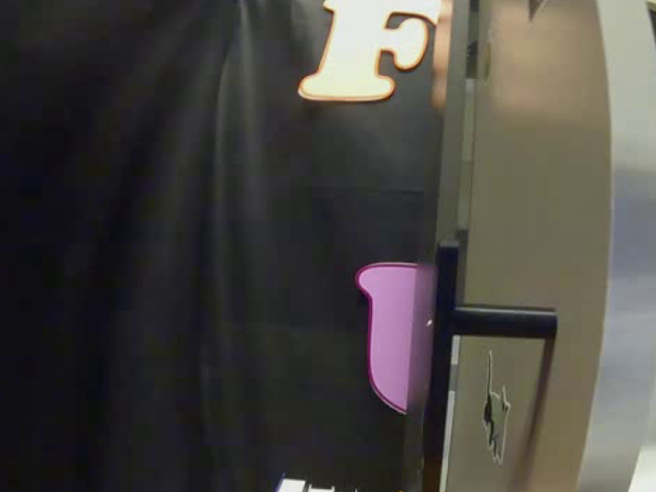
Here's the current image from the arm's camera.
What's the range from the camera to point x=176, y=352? 68.7 cm
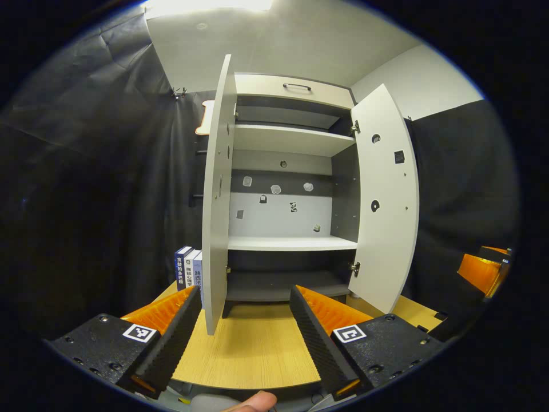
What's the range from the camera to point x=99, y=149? 42.9 cm
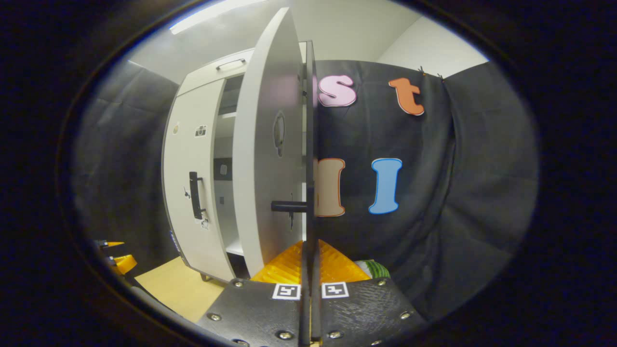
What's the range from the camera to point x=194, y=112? 34.7 cm
